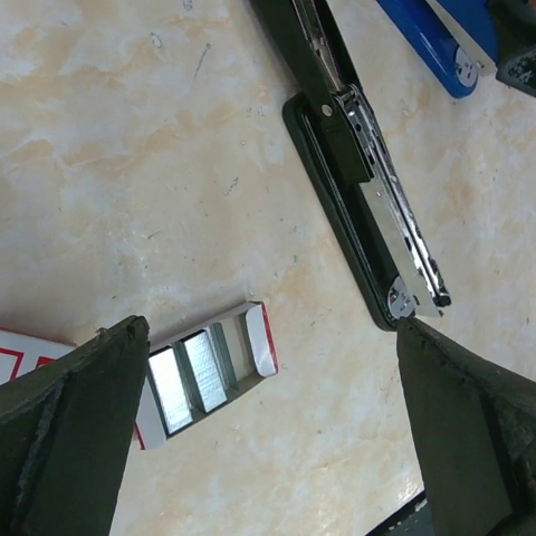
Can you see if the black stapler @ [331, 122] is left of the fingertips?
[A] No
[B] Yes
A
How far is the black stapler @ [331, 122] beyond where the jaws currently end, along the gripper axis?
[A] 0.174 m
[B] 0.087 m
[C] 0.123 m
C
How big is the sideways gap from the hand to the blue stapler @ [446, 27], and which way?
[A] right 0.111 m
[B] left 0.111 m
A
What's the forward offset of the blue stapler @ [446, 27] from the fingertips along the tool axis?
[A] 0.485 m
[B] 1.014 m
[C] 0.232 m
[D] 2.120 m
C
